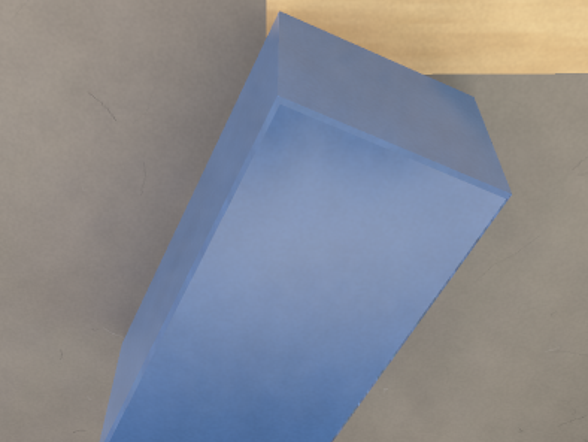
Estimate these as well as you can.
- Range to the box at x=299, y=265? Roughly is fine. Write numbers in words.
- One hundred fifty-three millimetres
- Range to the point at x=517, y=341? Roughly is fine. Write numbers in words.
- Two hundred twelve millimetres
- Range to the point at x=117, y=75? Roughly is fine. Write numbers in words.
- One hundred seventy-four millimetres
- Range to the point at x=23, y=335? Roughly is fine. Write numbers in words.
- Two hundred ten millimetres
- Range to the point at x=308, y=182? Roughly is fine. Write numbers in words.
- One hundred forty-four millimetres
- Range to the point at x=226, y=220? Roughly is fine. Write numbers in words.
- One hundred forty-seven millimetres
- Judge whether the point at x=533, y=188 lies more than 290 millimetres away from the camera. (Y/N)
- N
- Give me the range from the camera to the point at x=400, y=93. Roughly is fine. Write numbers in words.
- One hundred sixty millimetres
